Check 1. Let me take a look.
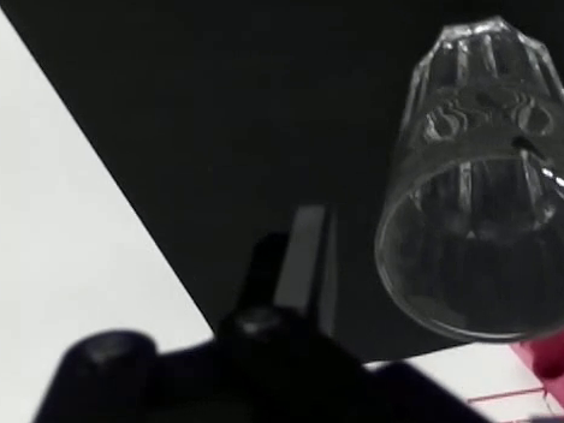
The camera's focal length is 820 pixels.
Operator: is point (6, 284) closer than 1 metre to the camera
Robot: Yes
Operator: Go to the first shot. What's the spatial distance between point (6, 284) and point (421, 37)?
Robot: 0.270 metres
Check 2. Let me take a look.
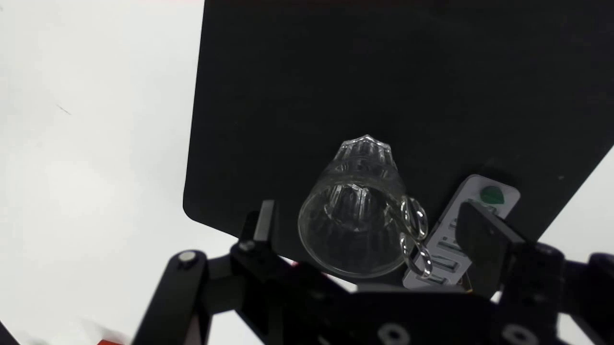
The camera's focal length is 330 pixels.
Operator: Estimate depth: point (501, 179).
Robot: 0.304 metres
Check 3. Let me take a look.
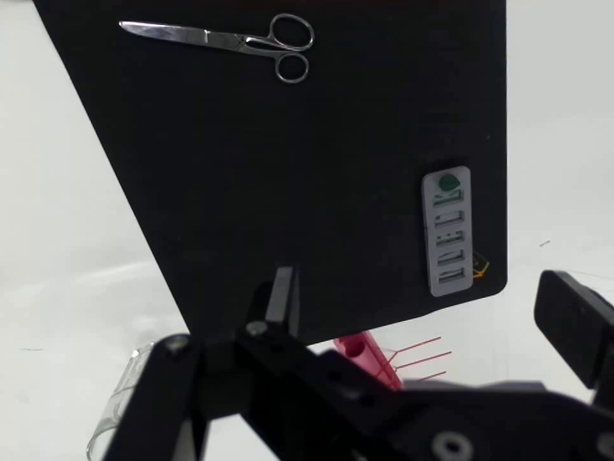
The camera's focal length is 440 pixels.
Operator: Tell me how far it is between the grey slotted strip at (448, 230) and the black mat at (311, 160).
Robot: 0.166 metres
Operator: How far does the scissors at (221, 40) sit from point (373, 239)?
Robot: 0.239 metres
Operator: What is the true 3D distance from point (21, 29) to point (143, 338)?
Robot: 0.314 metres
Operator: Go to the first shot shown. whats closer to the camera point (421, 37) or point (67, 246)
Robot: Point (421, 37)
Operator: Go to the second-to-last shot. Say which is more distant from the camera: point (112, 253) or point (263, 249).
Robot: Point (112, 253)
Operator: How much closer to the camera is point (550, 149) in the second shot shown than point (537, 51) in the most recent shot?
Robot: 0.111 metres
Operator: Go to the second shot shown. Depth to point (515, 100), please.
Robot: 0.274 metres
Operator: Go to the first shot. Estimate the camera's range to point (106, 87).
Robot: 0.386 metres
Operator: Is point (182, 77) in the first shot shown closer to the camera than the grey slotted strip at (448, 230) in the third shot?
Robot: Yes
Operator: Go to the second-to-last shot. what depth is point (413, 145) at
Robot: 0.309 metres
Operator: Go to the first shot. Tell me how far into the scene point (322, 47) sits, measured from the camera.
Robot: 0.354 metres
